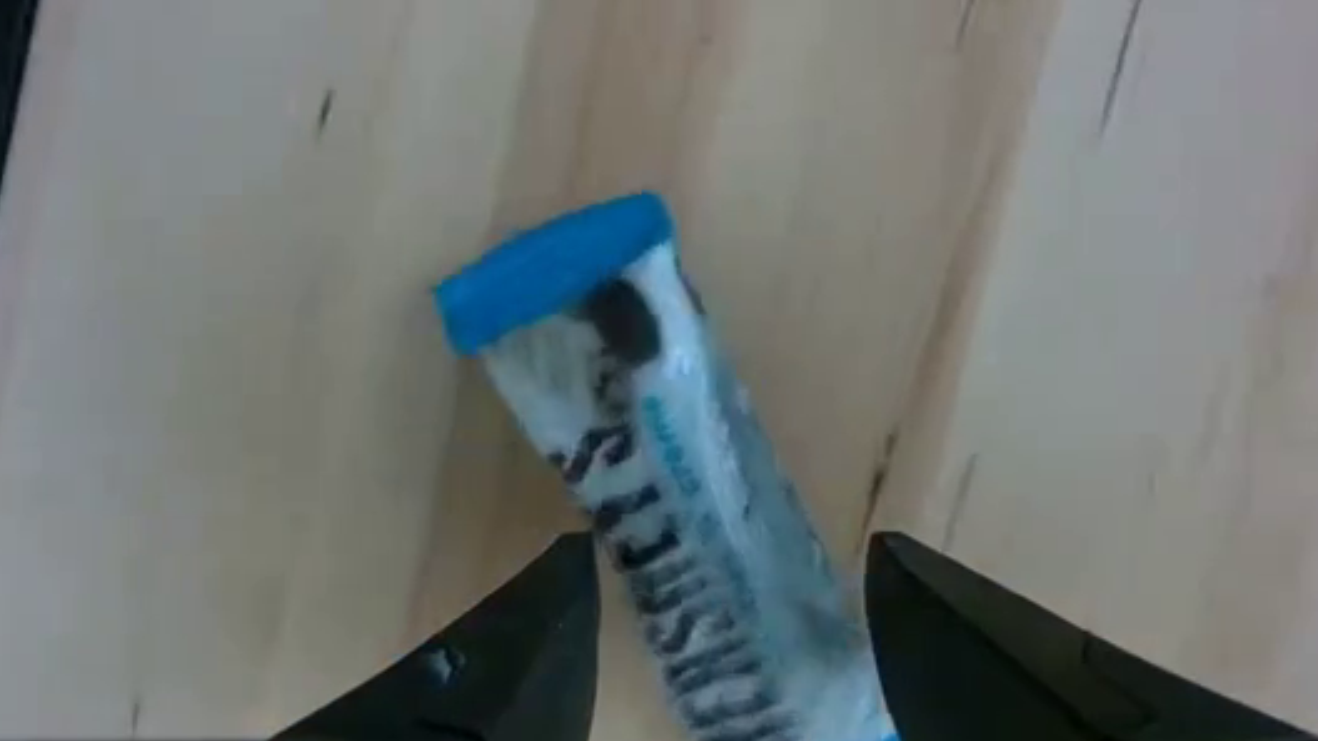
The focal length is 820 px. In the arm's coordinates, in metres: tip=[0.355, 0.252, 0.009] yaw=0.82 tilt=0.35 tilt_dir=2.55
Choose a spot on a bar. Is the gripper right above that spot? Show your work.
Bar: pixel (670, 505)
Going straight down, the gripper lands at: (754, 576)
Gap right in the picture: about -0.011 m
Gap up in the picture: about 0.010 m
Picture right, in the arm's axes = (cos(yaw), sin(yaw)) = (cos(0.82), sin(0.82)) = (0.682, 0.731)
Picture up, in the arm's axes = (-sin(yaw), cos(yaw)) = (-0.731, 0.682)
Move = gap right * picture right + gap up * picture up = -0.011 * (0.682, 0.731) + 0.010 * (-0.731, 0.682) = (-0.015, -0.001) m
Goal = tip + move = (0.355, 0.252) + (-0.015, -0.001) = (0.340, 0.251) m
Length of the move = sqrt((-0.015)^2 + (-0.001)^2) = 0.015 m
Lined up (within 0.02 m)? 0.015 < 0.02, so yes
